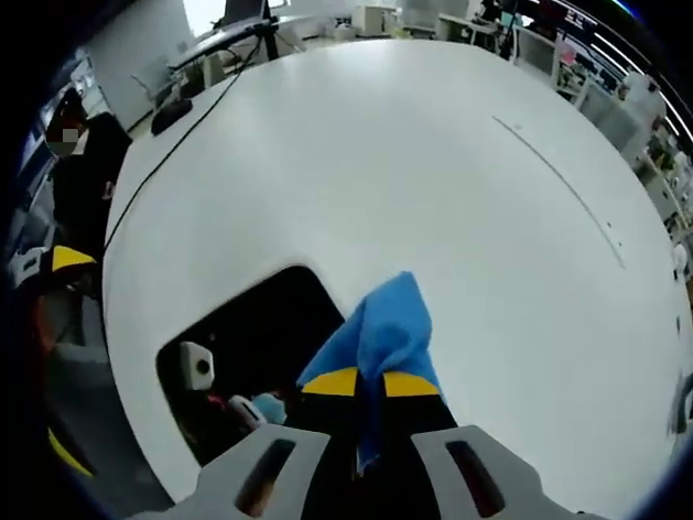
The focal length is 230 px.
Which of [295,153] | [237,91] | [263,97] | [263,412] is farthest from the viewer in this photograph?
[237,91]

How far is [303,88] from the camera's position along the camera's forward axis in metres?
0.280

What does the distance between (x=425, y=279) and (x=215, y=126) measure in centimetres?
34.0

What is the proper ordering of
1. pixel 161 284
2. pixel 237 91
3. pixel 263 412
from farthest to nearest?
pixel 237 91 → pixel 161 284 → pixel 263 412

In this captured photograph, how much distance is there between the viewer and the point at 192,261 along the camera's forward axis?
0.169 meters

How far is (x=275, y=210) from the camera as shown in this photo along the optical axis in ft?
0.598

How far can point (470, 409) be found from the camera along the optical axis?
113 millimetres

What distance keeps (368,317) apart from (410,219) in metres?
0.091

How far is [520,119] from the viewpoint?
25.0 centimetres

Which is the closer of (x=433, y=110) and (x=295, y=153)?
(x=295, y=153)

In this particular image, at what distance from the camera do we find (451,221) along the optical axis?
0.170m

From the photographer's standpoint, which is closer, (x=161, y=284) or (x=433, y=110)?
(x=161, y=284)

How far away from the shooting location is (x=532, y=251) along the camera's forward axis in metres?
0.156

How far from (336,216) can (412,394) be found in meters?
0.135

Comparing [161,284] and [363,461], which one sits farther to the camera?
[161,284]

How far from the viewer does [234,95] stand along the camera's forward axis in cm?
30.3

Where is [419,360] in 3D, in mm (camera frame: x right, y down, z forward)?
(38, 53, 109)

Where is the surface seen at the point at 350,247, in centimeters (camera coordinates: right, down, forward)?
(0.3, -0.9, 16.5)

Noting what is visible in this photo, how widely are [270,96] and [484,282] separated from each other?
369 mm

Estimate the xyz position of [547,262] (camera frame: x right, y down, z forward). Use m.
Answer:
(0.178, 0.001, 0.151)

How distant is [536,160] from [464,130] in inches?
4.25

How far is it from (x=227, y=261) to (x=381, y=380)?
0.141 meters

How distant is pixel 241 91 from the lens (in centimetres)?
30.4
